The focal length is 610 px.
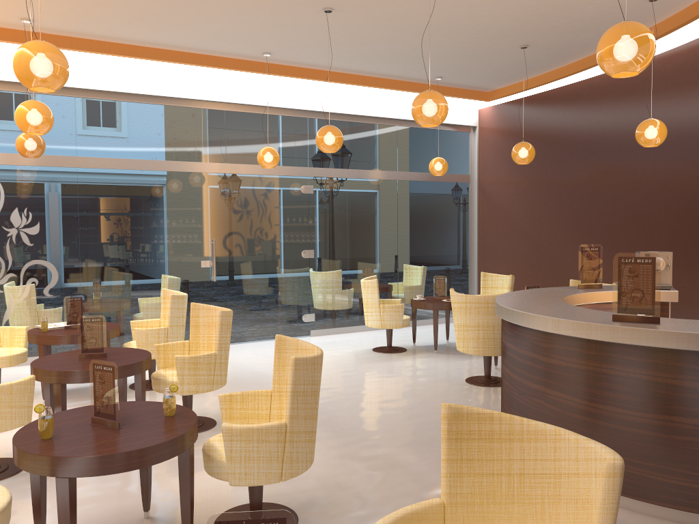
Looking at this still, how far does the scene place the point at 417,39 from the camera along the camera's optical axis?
7458 mm

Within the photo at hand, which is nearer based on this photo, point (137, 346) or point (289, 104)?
point (137, 346)

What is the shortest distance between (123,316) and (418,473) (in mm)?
5385

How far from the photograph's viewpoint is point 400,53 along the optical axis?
8026mm

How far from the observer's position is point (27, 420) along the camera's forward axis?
4.14m

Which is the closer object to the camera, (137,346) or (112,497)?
(112,497)

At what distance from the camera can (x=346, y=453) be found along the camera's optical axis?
178 inches

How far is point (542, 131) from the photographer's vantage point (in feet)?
31.1

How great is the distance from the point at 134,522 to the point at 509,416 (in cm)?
241

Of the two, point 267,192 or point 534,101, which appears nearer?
point 267,192

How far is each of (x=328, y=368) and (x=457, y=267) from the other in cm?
429

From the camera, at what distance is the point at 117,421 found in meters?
3.03

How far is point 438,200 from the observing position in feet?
34.7

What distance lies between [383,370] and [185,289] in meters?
3.17

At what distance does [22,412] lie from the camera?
4101mm

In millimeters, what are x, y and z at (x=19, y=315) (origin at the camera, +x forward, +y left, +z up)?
(7557, 4120, -669)

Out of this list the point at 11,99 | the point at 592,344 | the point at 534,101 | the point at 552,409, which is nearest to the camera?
the point at 592,344

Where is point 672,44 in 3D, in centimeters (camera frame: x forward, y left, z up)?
(734, -391, 263)

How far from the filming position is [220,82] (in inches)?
337

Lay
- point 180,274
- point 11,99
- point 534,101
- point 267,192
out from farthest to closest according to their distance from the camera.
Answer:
point 534,101, point 267,192, point 180,274, point 11,99

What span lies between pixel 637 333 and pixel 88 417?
3.05 m

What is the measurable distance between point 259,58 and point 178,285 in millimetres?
3319

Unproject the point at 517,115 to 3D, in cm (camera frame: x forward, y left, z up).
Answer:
(996, -277, 241)
